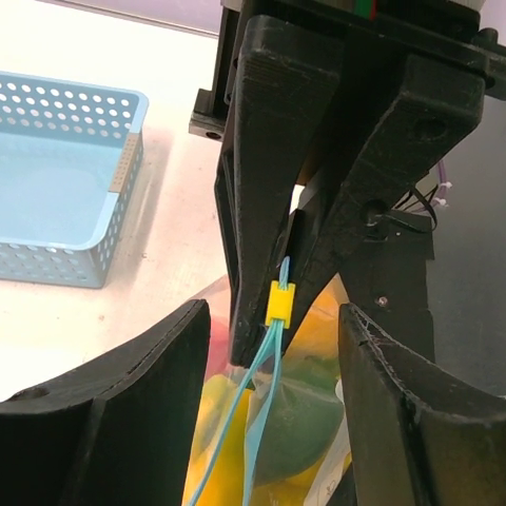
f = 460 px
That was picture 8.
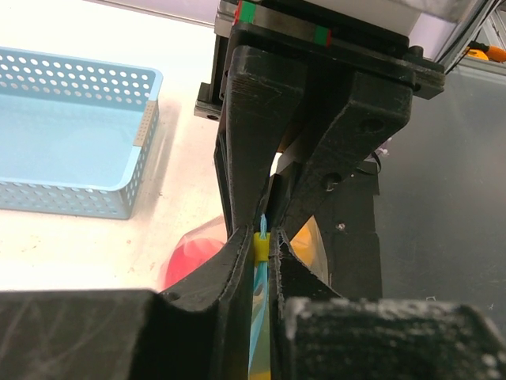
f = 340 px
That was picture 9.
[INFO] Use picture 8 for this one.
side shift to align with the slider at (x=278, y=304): 0.2 centimetres to the right
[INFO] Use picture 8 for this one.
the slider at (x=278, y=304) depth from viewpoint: 14.6 centimetres
